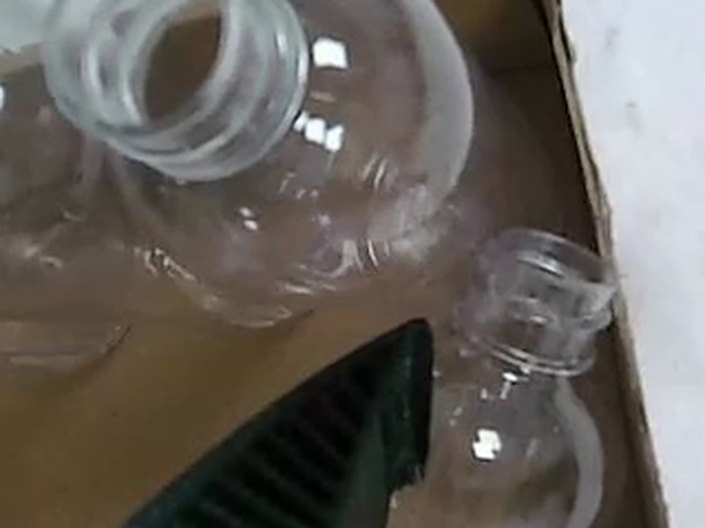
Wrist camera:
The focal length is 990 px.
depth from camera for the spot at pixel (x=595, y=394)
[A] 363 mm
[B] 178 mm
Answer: [B] 178 mm
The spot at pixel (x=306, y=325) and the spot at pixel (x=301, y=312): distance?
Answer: 3 mm
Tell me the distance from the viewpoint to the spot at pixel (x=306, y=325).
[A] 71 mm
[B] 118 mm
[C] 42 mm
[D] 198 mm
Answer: [D] 198 mm
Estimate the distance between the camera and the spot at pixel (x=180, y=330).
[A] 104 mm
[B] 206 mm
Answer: [B] 206 mm
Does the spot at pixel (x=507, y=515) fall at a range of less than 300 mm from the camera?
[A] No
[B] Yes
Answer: [B] Yes
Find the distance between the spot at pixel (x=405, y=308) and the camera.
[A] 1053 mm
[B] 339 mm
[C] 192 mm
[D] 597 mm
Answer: [C] 192 mm
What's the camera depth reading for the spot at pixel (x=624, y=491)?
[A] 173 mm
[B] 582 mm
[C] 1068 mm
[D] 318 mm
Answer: [A] 173 mm
